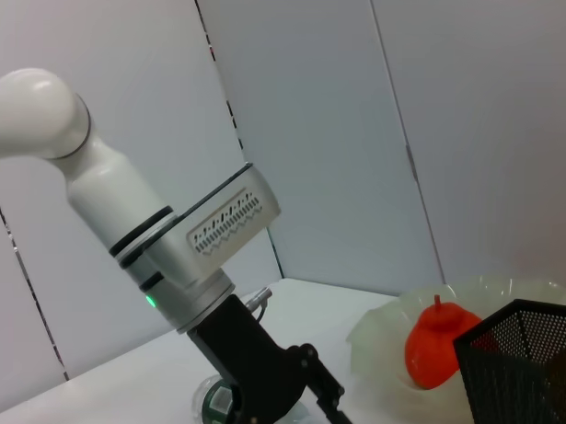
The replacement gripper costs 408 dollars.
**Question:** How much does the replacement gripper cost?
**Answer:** The replacement gripper costs 408 dollars.

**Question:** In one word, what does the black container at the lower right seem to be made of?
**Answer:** Mesh

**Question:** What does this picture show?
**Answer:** A white robot arm with a black gripper reaches down to a white table, near a pale bowl holding a red fruit-shaped object and a black mesh container, with light grey panels behind.

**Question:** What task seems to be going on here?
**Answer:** The robot arm seems to be handling a clear, rounded object on the table.

**Question:** depth of the point located at (436, 346)
Roughly is fine. Spell it out.
**Answer:** fifty-two centimetres

**Question:** Tell me the distance from the viewpoint to the point at (61, 75). Roughly is fine. Spell it out.
**Answer:** eighty-six centimetres

